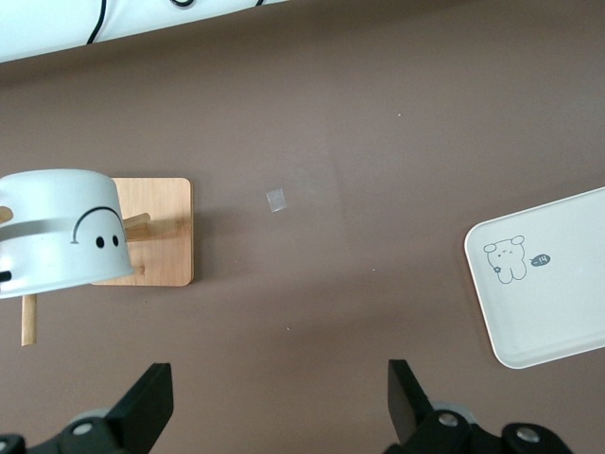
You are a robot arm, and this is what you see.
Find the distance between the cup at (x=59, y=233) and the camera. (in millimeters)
The cup at (x=59, y=233) sits about 259mm away.
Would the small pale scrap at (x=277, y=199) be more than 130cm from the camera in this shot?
no
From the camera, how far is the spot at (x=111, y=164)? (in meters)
I'd say 0.549m.
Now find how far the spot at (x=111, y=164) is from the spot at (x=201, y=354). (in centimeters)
~31.7cm
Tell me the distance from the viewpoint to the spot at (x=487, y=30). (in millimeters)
523mm from the camera.
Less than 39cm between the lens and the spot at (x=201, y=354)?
no
